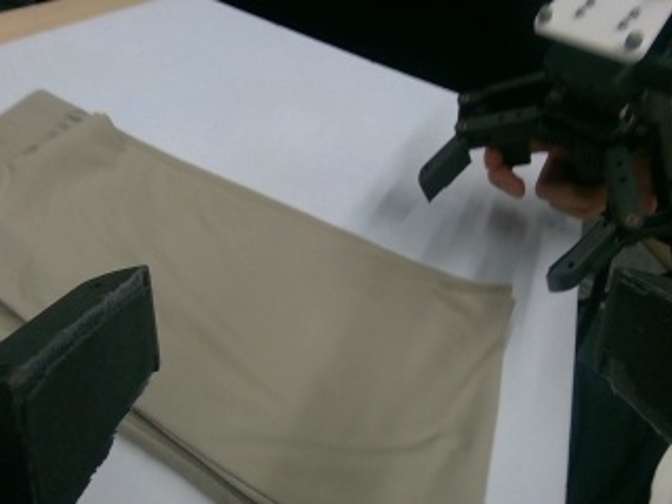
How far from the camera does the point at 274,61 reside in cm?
46.0

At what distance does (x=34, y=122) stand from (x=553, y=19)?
0.31 meters

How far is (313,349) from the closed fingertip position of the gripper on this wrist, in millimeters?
129

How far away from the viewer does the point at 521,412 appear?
240 mm

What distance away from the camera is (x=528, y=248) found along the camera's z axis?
33.6cm

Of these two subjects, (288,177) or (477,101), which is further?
(288,177)

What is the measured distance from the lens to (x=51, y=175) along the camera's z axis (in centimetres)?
27.6

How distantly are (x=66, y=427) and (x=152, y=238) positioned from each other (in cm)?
21.5

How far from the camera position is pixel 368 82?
18.52 inches

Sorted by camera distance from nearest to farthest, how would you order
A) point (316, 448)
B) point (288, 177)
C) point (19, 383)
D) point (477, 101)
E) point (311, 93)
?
point (19, 383)
point (316, 448)
point (477, 101)
point (288, 177)
point (311, 93)

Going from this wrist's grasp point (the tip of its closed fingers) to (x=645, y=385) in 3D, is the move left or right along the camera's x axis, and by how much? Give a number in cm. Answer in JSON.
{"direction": "right", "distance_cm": 4.3}

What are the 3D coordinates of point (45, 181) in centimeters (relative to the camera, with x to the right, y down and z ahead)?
(-17.5, -4.2, 27.2)

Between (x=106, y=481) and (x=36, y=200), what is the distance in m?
0.17

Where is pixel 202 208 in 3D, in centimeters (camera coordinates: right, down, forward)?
(-8.4, -2.7, 28.9)

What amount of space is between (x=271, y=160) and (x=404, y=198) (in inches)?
4.10

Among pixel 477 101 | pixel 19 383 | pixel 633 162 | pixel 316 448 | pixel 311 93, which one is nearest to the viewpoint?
pixel 19 383

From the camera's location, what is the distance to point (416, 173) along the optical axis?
37.3cm

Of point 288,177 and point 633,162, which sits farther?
point 288,177

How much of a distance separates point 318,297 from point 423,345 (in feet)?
0.21

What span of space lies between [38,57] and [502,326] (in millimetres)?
423

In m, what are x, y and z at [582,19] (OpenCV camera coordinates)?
(0.123, -0.116, 0.225)

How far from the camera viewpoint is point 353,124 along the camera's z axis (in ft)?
1.33

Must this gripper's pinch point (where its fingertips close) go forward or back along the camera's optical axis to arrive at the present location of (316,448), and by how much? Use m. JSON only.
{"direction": "forward", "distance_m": 0.082}

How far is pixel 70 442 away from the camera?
6.2 centimetres

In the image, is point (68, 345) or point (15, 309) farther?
point (15, 309)

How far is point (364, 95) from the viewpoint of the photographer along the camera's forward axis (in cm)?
44.9

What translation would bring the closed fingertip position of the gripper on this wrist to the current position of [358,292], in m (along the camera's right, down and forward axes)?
(0.003, 0.016, 0.153)
